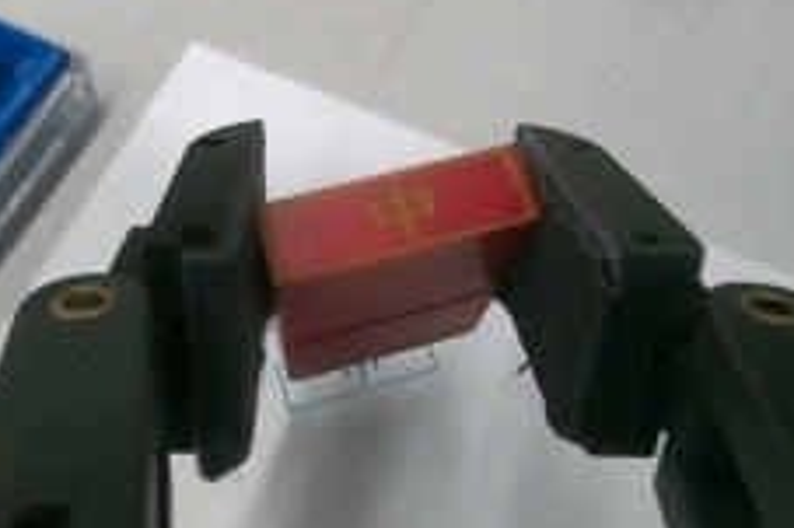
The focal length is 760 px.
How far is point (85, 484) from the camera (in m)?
0.06
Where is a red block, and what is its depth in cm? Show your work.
Location: (393, 246)
Opposite edges: (276, 291), (535, 230)
Size in pixels = sqrt((535 - 276)^2 + (291 - 230)^2) = 266 px
Real size: about 3.4 cm
Depth = focal length * real size / size in pixels = 760 * 3.4 / 266 = 9.7 cm
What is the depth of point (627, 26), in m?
0.19
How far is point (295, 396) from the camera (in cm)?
14.4
